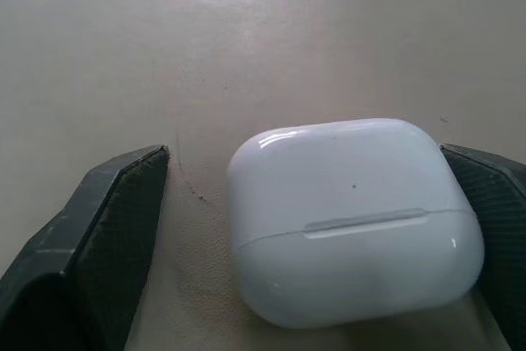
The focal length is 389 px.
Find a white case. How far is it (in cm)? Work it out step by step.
Location: (351, 215)
Opposite edges: (230, 239), (467, 199)
Span in pixels = sqrt((467 - 230)**2 + (239 - 199)**2) = 240 px
Actual span ~ 5.0 cm
Distance from the camera = focal length * actual span / span in pixels = 389 * 5.0 / 240 = 8.1 cm
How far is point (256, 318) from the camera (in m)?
0.081
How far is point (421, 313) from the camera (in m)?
0.082
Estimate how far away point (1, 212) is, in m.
0.095
